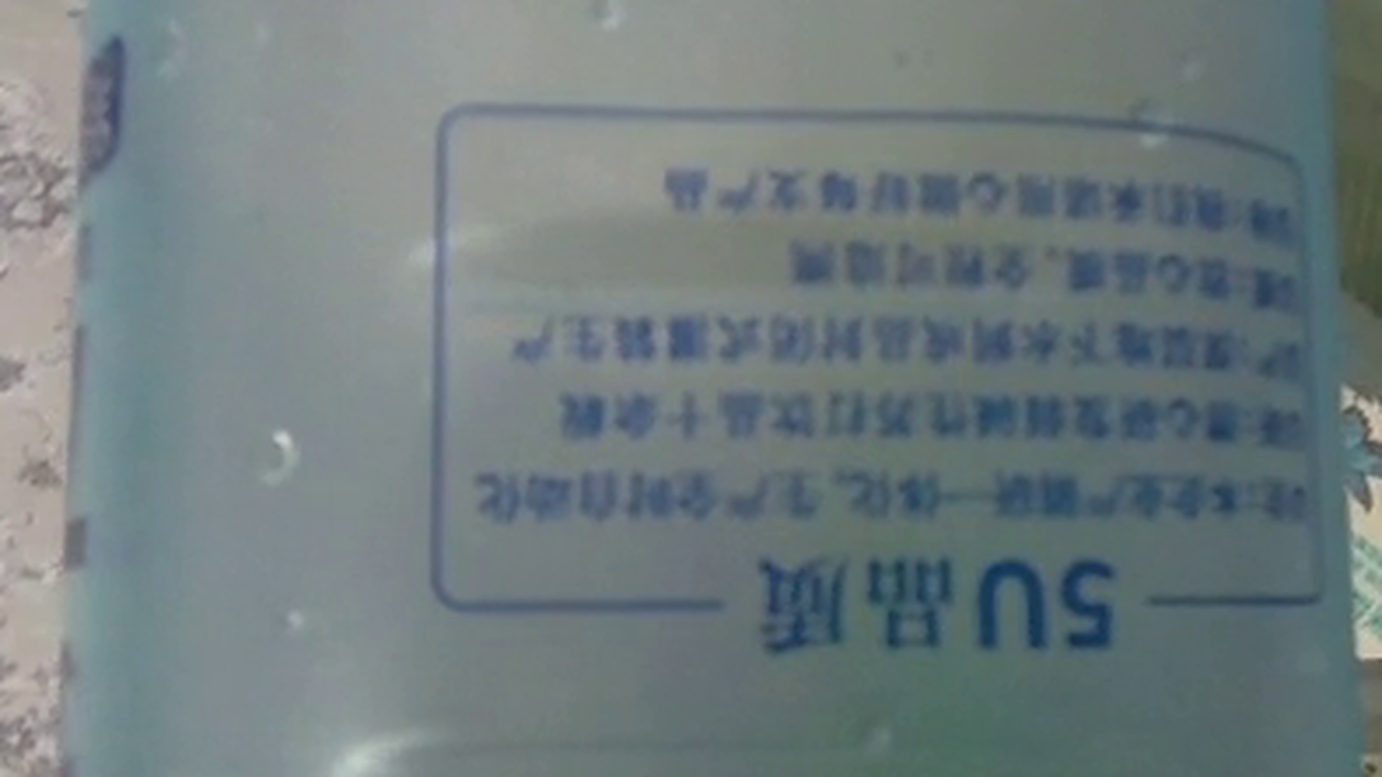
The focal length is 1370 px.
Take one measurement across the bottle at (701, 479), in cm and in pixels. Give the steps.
Actual span ~ 5.6 cm
Opposite edges: (75, 479), (1338, 479)
Span in the image = 1338 - 75 = 1263 px
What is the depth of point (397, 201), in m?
0.057
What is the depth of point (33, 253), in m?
0.427
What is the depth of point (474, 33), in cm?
5.8
